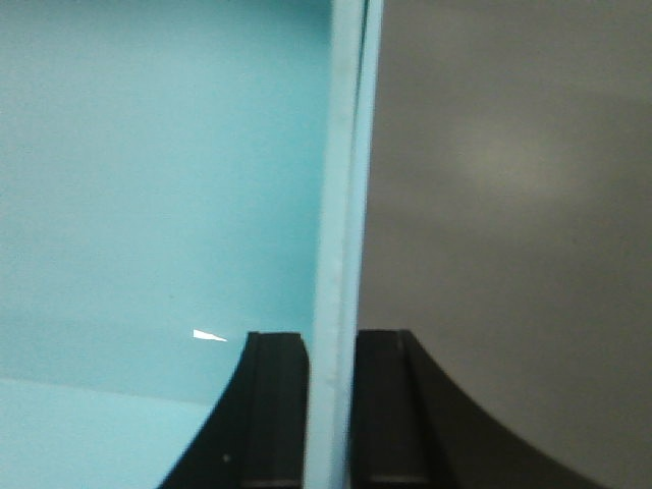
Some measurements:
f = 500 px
Prompt: Tell me the distance from the camera to the point at (233, 33).
[A] 3.8 inches [B] 8.0 inches
Response: [B] 8.0 inches

Prompt: Tell me the distance from the camera to the point at (76, 317).
[A] 77.9 inches [B] 17.9 inches [C] 8.6 inches [D] 37.4 inches
Response: [C] 8.6 inches

Prompt: Tell me the distance from the camera to the point at (269, 219).
[A] 26.9 inches [B] 15.3 inches [C] 47.2 inches [D] 8.7 inches
Response: [D] 8.7 inches

Prompt: Tell me the distance from the camera to the point at (348, 102).
[A] 2.7 inches [B] 4.4 inches
Response: [B] 4.4 inches

